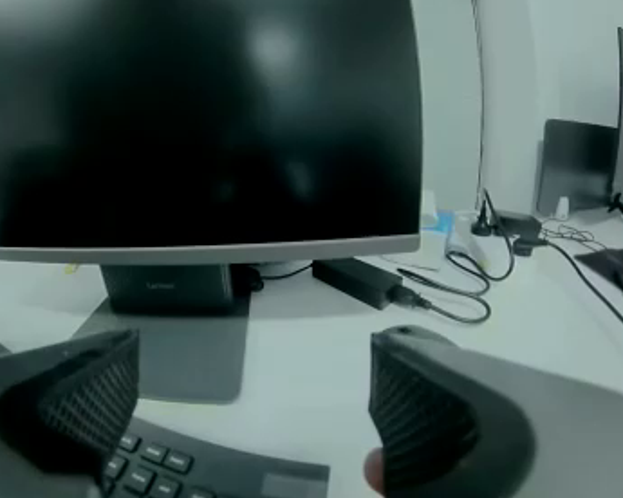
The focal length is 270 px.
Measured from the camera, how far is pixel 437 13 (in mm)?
654

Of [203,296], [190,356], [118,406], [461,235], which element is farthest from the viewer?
[461,235]

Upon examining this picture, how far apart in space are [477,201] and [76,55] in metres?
1.085

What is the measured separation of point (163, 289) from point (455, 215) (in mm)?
553

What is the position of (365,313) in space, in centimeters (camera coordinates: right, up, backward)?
(7.0, -8.2, -35.7)

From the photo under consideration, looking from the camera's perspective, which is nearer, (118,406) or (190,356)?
(118,406)

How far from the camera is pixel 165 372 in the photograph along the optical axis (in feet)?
0.784

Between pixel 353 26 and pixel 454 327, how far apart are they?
33.3 centimetres

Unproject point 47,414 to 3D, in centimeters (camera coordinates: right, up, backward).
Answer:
(-5.1, -3.8, -3.8)

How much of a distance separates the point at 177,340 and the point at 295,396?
141 mm

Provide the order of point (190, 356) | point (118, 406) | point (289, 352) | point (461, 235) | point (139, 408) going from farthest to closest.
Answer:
point (461, 235)
point (289, 352)
point (190, 356)
point (139, 408)
point (118, 406)

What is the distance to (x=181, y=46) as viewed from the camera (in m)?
0.158

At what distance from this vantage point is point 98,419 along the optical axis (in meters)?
0.057

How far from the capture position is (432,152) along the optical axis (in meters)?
0.835

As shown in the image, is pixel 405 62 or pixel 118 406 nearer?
pixel 118 406

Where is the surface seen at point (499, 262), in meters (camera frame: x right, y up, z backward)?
(0.310, -0.030, -0.431)

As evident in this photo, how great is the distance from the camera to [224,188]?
204 millimetres

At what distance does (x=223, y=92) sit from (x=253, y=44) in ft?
0.149

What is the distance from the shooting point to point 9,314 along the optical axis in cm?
26.6

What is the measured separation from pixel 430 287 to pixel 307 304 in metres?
0.177

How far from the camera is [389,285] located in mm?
361

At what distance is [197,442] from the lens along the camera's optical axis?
0.553 feet

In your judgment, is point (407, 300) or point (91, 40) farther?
point (407, 300)
